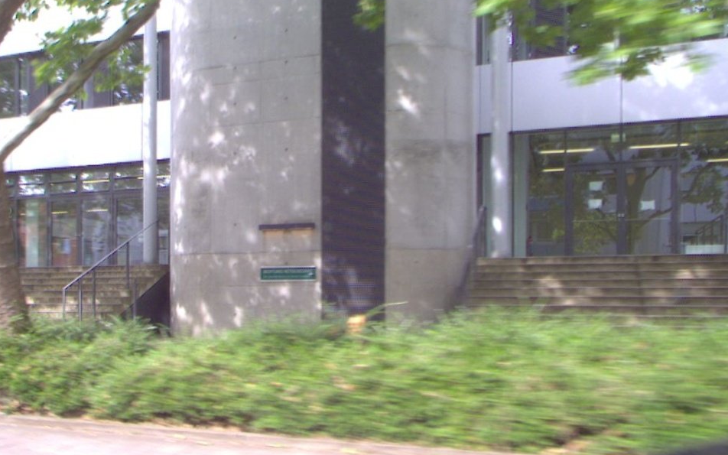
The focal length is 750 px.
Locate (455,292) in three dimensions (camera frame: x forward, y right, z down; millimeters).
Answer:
(15613, 1828, 1281)

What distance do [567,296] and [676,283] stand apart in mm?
1798

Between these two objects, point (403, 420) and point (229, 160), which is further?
point (229, 160)

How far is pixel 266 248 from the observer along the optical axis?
16.1 metres

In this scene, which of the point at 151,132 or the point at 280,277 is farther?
the point at 151,132

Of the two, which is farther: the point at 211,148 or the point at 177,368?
the point at 211,148

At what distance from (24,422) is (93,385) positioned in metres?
0.90

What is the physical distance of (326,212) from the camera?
623 inches

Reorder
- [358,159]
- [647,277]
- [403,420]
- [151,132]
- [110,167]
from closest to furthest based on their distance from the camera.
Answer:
1. [403,420]
2. [647,277]
3. [358,159]
4. [151,132]
5. [110,167]

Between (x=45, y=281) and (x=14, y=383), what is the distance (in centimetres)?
1020

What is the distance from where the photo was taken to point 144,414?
781cm

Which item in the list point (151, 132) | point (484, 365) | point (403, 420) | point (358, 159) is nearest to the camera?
point (403, 420)

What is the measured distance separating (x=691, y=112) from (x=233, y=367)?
1448 centimetres

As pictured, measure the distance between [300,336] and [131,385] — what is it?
2113 mm

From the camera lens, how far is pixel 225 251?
16320 millimetres

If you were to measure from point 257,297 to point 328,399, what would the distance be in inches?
350

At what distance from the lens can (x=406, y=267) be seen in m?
15.3

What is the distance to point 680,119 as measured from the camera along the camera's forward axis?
18850mm

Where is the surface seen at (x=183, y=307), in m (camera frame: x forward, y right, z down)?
(16.69, -4.11, 1.73)

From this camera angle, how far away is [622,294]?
45.1 ft

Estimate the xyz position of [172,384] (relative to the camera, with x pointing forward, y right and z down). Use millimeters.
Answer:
(7826, -2061, 1621)

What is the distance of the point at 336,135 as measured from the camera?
52.1ft

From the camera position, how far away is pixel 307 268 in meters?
15.8
